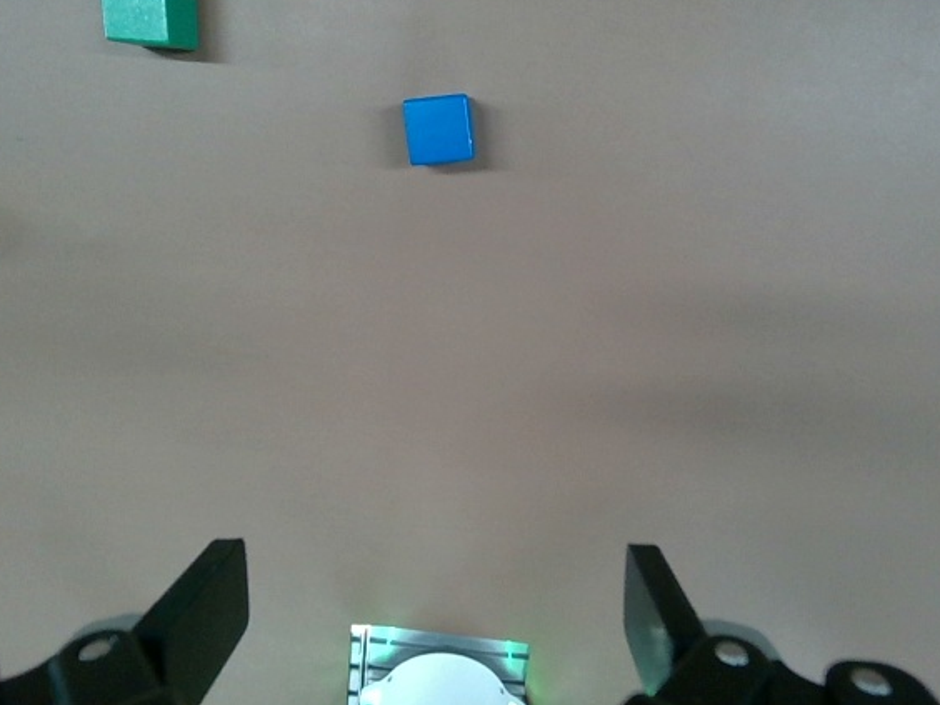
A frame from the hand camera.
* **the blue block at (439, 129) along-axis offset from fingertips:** 13.9 inches
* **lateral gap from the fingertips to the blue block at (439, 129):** 0.9 inches to the left
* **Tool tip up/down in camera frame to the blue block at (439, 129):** up
